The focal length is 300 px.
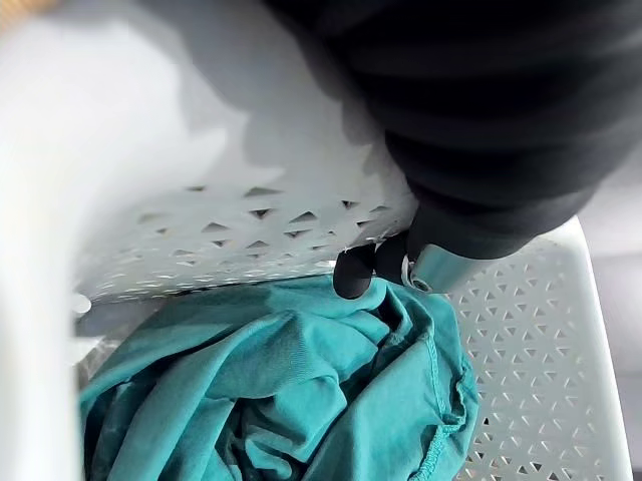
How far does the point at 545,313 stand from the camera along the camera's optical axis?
203mm

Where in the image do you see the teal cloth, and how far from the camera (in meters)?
(291,401), 0.138 meters

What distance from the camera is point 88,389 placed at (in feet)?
0.427

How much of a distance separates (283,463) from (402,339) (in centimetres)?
9.7

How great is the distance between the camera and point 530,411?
0.666 ft

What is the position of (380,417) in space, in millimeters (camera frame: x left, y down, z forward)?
(-27, 85, 154)

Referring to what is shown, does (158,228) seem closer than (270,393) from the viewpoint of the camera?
Yes

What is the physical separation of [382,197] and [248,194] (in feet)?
0.111

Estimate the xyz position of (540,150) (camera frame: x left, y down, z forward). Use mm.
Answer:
(-33, -15, 46)

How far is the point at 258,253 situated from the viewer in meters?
0.105

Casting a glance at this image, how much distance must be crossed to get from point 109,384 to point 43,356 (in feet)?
0.345

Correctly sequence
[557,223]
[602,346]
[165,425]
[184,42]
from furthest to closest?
[602,346] > [165,425] > [557,223] > [184,42]

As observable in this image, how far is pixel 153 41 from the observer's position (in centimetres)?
3.9

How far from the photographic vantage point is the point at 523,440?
20.3 cm

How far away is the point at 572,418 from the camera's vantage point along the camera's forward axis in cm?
18.8

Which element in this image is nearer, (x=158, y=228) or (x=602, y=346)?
(x=158, y=228)

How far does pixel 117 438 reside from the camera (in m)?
0.129

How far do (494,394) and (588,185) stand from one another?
0.213 meters
